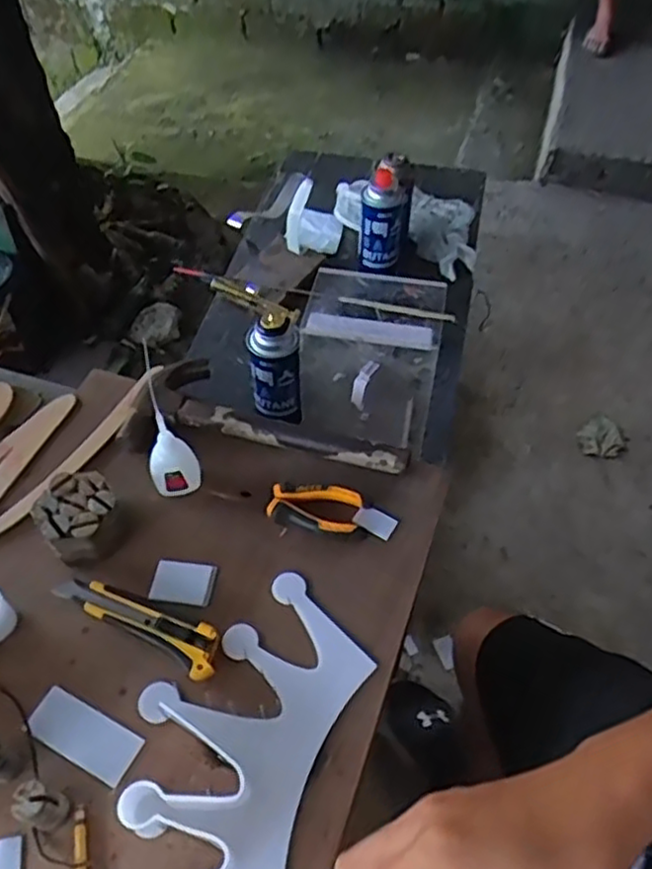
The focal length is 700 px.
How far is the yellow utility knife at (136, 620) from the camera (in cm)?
60.1
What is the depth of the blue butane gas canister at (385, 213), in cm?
108.4
